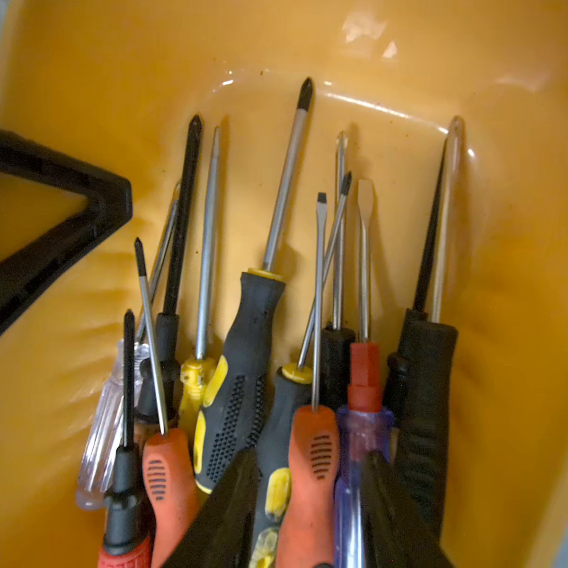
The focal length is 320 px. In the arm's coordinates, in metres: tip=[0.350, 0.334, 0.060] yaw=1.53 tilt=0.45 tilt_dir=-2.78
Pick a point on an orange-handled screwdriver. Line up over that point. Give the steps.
Orange-handled screwdriver: pixel (306, 531)
Where the gripper would land: (307, 438)
Gap right in the image ≈ 0.000 m
Gap up in the image ≈ -0.029 m
Image right, in the arm's axes = (cos(yaw), sin(yaw)) = (cos(1.53), sin(1.53)) = (0.041, 0.999)
Image up, in the arm's axes = (-sin(yaw), cos(yaw)) = (-0.999, 0.041)
Move = gap right · image right + gap up · image up = 0.000 · (0.041, 0.999) + (-0.029) · (-0.999, 0.041) = (0.029, -0.001) m
Goal = tip + move = (0.350, 0.334) + (0.029, -0.001) = (0.379, 0.333) m
Length of the move = √(0.029² + (-0.001)²) = 0.029 m
Already lined up (within 0.02 m)? 0.029 ≥ 0.02, so no
